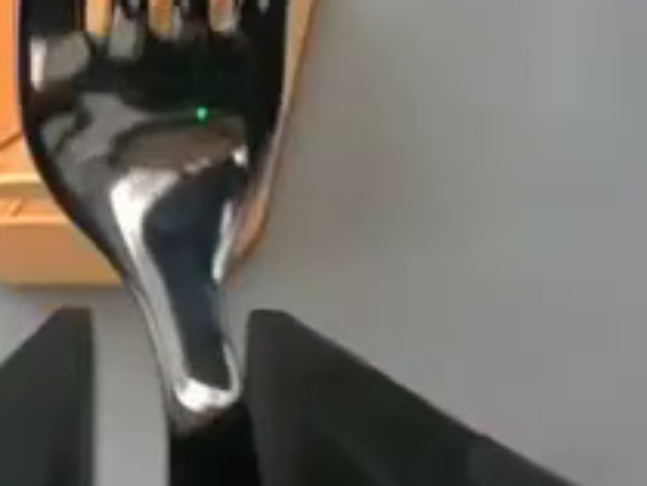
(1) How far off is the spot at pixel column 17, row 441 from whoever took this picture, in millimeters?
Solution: Approx. 71 mm.
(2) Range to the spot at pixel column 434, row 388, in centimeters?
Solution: Approx. 30.0 cm.
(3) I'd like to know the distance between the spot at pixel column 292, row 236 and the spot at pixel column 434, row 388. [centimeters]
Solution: Approx. 7.3 cm.
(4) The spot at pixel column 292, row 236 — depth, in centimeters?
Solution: Approx. 34.4 cm.
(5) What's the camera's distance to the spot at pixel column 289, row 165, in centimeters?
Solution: Approx. 36.1 cm.
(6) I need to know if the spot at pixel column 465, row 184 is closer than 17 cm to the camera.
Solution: No.
